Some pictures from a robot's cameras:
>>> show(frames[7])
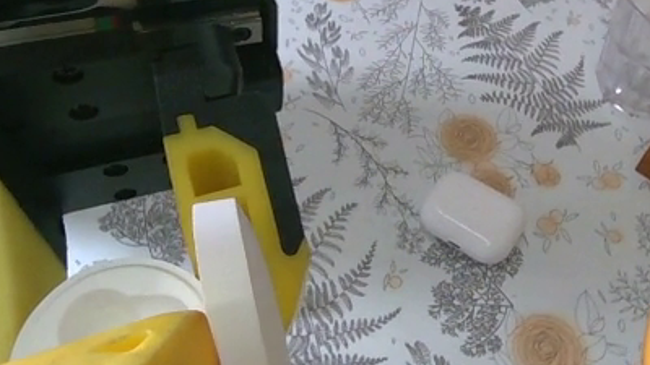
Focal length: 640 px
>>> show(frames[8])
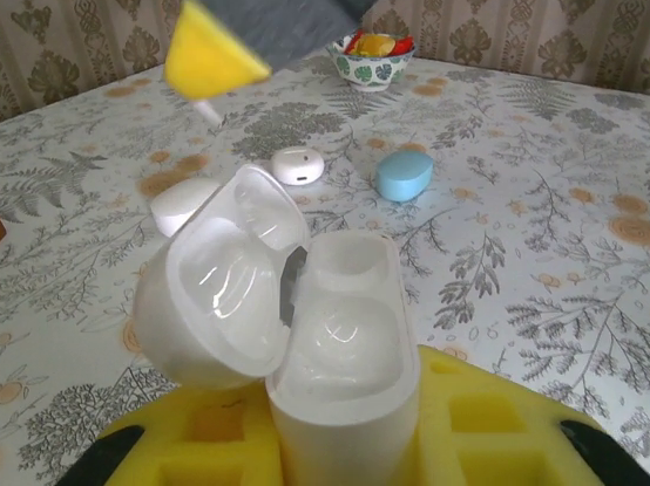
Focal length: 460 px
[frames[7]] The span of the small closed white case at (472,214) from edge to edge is 6 cm.
